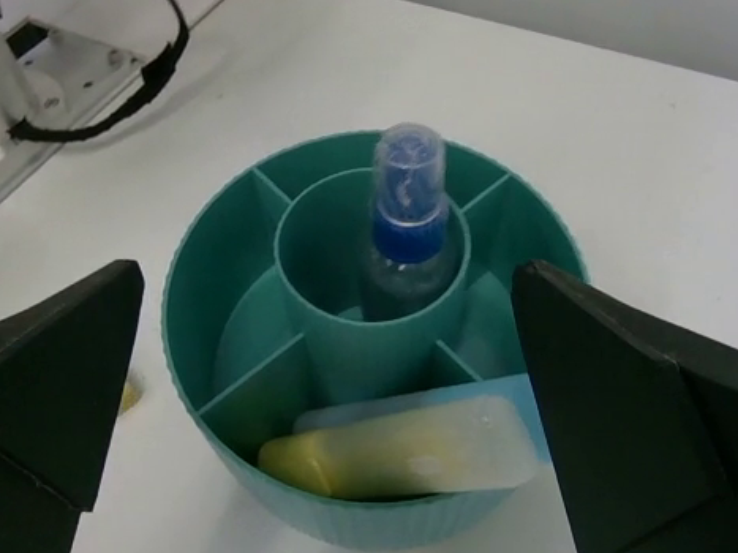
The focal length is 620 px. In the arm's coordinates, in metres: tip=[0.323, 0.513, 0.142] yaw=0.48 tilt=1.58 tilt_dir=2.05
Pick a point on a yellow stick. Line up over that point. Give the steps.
Yellow stick: pixel (405, 452)
Spot straight below the gripper: (340, 415)
Gap right in the image ≈ 0.020 m
Gap up in the image ≈ -0.023 m
Image right, in the arm's axes = (cos(yaw), sin(yaw)) = (cos(0.48), sin(0.48)) = (0.887, 0.462)
Image up, in the arm's axes = (-sin(yaw), cos(yaw)) = (-0.462, 0.887)
Move = gap right × image right + gap up × image up = 0.020 × (0.887, 0.462) + (-0.023) × (-0.462, 0.887) = (0.028, -0.011) m
New position = tip + move = (0.323, 0.513) + (0.028, -0.011) = (0.351, 0.502) m
Distance to move = √(0.028² + (-0.011)²) = 0.030 m
Already lined up (within 0.02 m)? 0.030 ≥ 0.02, so no
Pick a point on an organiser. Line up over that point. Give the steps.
Organiser: pixel (199, 263)
Spot straight below the gripper: (340, 415)
Gap right in the image ≈ -0.054 m
Gap up in the image ≈ 0.057 m
Image right, in the arm's axes = (cos(yaw), sin(yaw)) = (cos(0.48), sin(0.48)) = (0.887, 0.462)
Image up, in the arm's axes = (-sin(yaw), cos(yaw)) = (-0.462, 0.887)
Move = gap right × image right + gap up × image up = -0.054 × (0.887, 0.462) + 0.057 × (-0.462, 0.887) = (-0.074, 0.026) m
New position = tip + move = (0.323, 0.513) + (-0.074, 0.026) = (0.249, 0.539) m
Distance to move = √((-0.074)² + 0.026²) = 0.078 m
Already lined up (within 0.02 m)? 0.078 ≥ 0.02, so no
